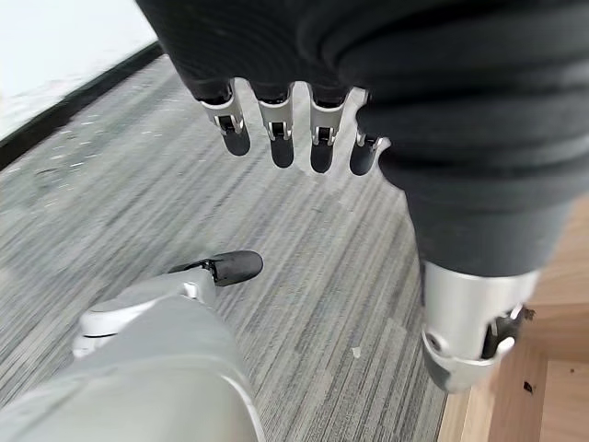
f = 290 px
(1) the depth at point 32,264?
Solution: It's about 0.47 m away.
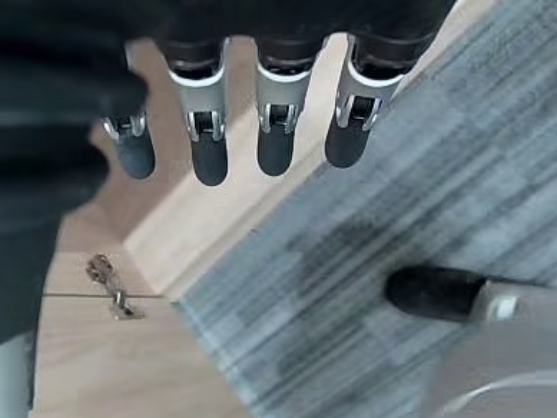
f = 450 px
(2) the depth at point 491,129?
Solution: It's about 0.60 m away.
